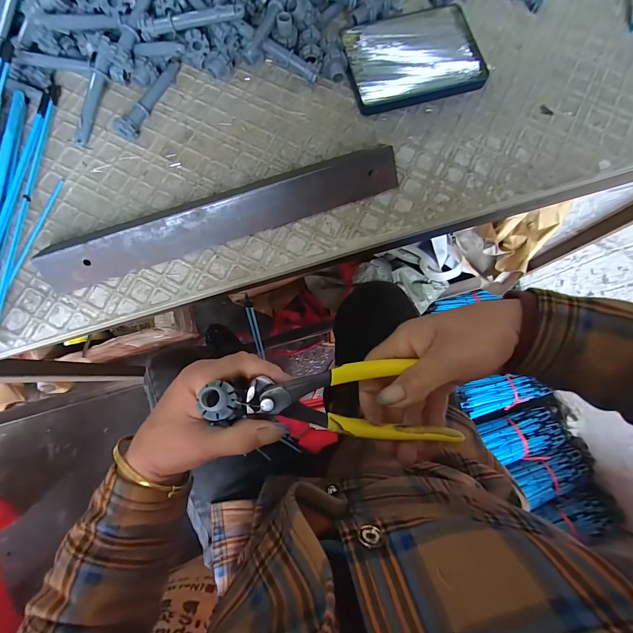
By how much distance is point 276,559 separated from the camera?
8.48 inches

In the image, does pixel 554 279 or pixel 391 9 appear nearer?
pixel 391 9

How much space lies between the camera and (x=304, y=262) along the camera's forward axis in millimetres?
295

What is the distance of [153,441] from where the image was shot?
234 millimetres

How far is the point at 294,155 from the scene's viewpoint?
314 mm

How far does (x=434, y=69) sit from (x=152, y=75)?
0.276 m

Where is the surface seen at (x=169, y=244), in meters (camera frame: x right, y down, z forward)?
(-0.129, -0.062, 0.286)

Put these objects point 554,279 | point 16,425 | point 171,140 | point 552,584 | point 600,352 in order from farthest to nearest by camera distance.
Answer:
point 16,425 > point 554,279 > point 171,140 > point 600,352 > point 552,584

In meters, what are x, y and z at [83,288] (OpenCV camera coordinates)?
(-0.206, -0.024, 0.290)

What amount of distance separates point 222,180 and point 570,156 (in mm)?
331

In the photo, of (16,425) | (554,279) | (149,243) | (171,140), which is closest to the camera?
(149,243)

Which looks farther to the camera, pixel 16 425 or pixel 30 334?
pixel 16 425

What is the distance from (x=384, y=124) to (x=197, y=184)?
19.0cm

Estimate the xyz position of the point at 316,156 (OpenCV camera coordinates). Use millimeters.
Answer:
(0, -154, 315)

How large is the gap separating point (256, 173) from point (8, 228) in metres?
0.224

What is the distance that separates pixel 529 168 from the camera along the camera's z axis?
310 mm

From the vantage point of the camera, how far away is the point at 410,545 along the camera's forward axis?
180mm

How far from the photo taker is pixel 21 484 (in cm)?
97.8

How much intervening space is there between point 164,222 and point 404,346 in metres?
0.218

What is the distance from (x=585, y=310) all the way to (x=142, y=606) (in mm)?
384

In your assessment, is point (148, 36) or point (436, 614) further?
point (148, 36)

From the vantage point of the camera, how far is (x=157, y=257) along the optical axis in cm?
29.0

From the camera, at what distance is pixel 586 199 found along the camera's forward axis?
0.732 meters
